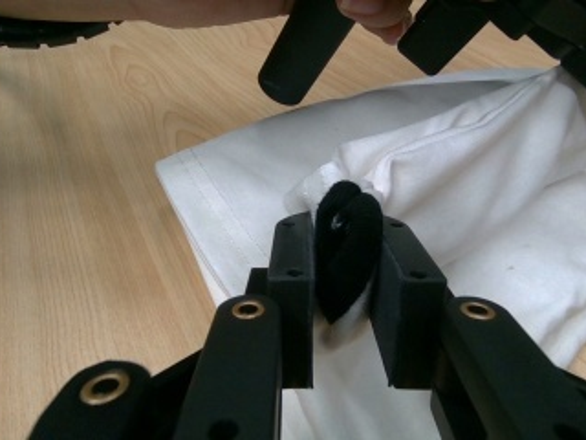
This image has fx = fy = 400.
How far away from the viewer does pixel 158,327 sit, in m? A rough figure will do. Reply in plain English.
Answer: From the lens, pixel 158,327 is about 0.17 m away.
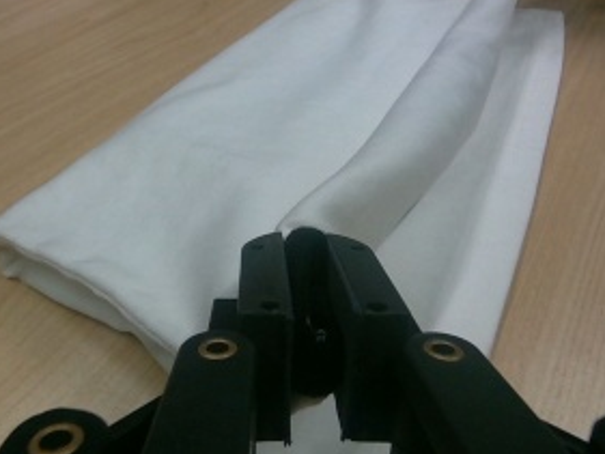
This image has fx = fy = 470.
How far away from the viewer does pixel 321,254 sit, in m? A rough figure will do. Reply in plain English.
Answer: From the lens, pixel 321,254 is about 0.11 m away.
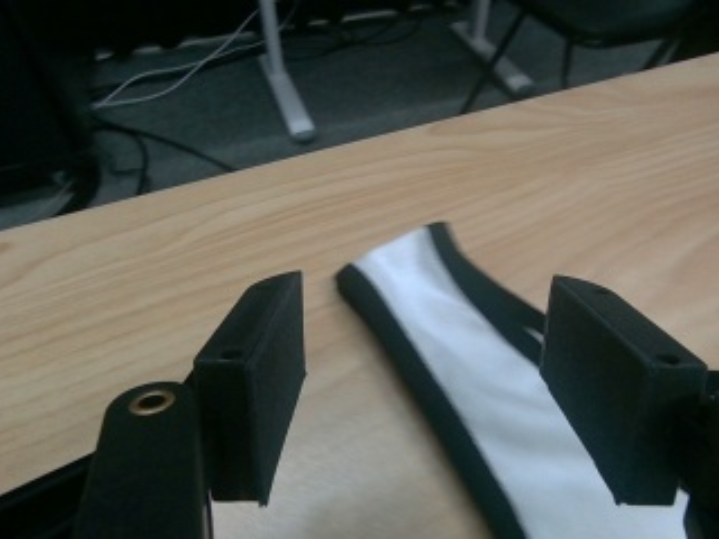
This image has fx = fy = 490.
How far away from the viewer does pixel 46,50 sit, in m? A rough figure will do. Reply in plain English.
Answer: From the lens, pixel 46,50 is about 1.12 m away.
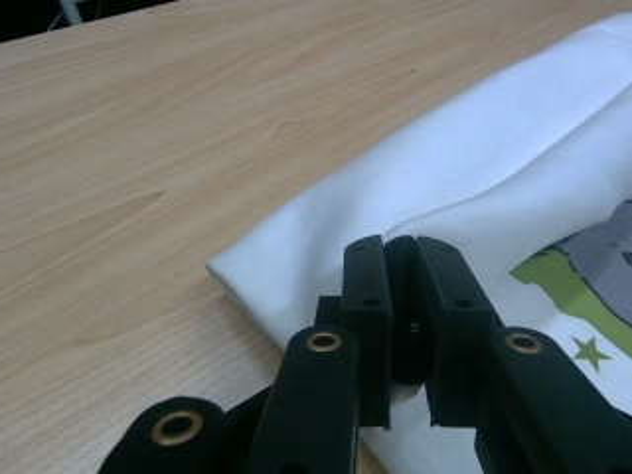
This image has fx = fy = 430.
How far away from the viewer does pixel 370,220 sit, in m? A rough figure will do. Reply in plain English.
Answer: From the lens, pixel 370,220 is about 0.15 m away.
